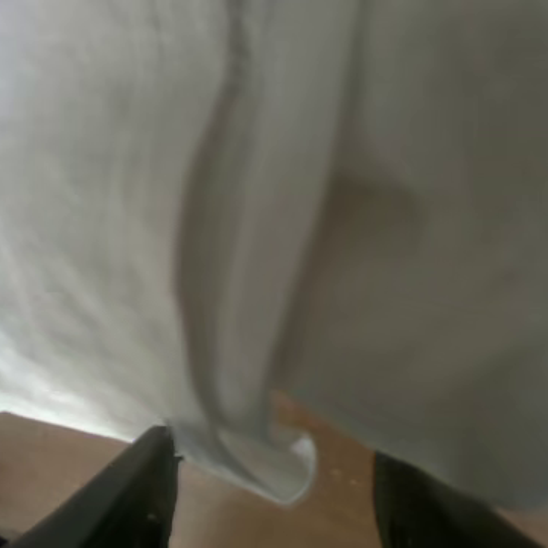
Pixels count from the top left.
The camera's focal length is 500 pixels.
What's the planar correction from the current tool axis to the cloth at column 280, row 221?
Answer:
right by 1 mm; up by 36 mm
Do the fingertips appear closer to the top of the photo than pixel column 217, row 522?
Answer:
yes
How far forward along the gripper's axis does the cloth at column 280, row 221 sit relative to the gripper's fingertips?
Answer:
33 mm
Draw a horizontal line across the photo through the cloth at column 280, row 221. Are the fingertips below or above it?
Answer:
below
